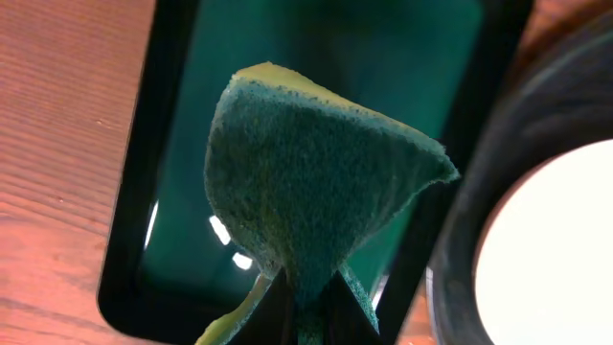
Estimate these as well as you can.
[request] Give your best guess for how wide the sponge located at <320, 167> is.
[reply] Approx. 5.3 cm
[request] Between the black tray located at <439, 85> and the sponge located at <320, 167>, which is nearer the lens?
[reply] The sponge
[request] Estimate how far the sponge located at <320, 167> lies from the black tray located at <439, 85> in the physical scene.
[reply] Approx. 16.0 cm
